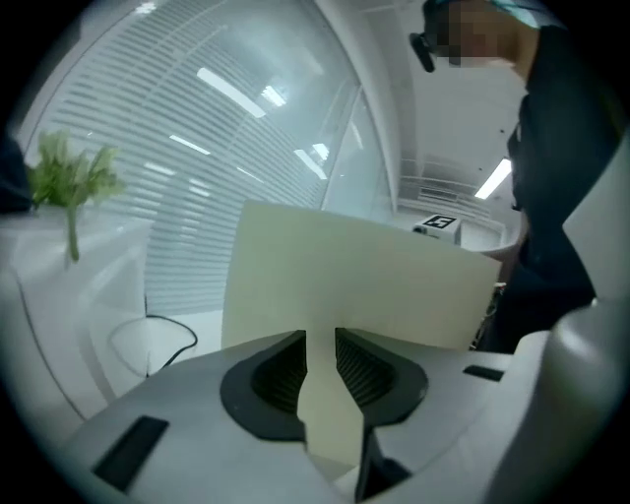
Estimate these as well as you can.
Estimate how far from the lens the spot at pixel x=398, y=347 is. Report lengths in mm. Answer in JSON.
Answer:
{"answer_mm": 68}
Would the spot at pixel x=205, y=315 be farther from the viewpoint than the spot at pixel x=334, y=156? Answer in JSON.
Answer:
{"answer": false}
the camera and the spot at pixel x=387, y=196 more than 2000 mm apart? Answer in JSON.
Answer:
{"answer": true}
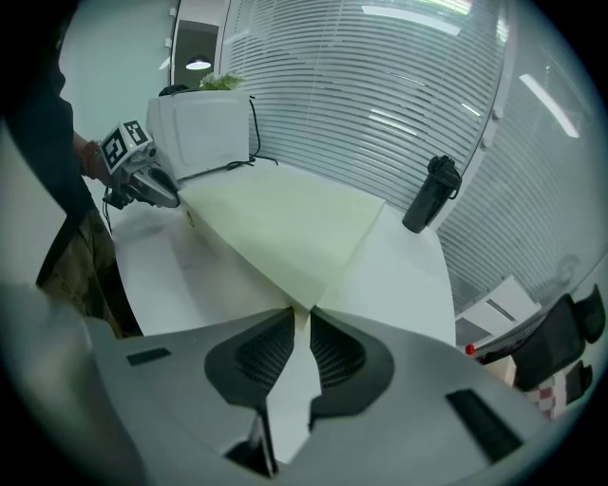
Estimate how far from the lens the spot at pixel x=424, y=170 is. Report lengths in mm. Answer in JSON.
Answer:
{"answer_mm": 346}
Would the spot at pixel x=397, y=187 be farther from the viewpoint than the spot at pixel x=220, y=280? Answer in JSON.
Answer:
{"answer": true}
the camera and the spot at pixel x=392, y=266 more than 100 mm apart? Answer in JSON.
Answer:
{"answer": true}
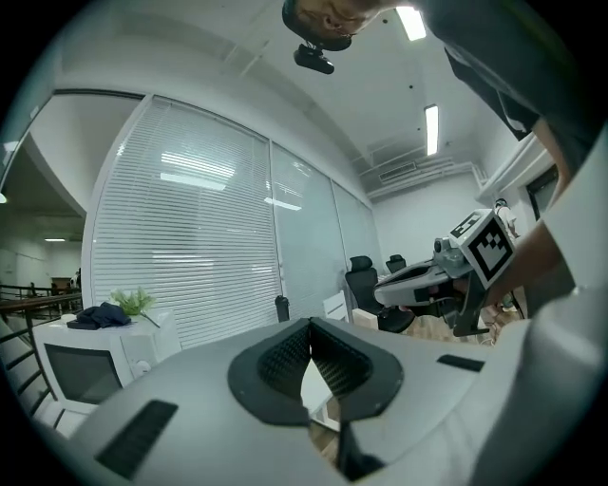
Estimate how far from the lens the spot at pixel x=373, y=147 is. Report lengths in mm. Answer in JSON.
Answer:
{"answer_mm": 2628}
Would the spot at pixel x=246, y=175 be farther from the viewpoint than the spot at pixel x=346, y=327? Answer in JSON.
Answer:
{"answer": true}
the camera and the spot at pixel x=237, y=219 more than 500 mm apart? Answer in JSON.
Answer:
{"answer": true}
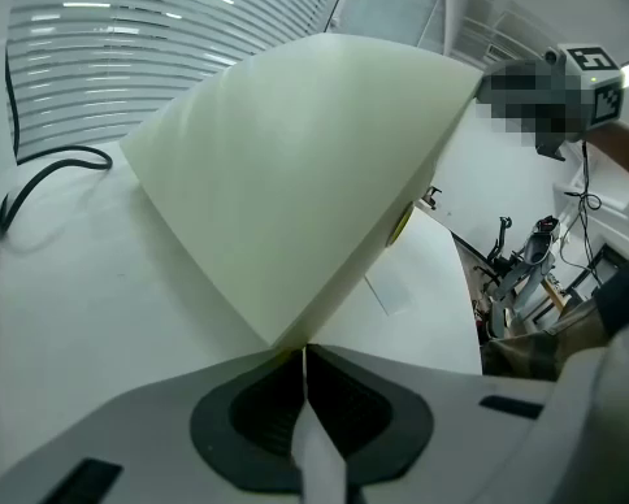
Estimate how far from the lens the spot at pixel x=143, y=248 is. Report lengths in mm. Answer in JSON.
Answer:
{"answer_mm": 118}
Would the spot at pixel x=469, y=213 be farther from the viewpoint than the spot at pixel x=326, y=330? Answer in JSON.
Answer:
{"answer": true}
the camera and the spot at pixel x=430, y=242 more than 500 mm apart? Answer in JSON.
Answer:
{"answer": false}
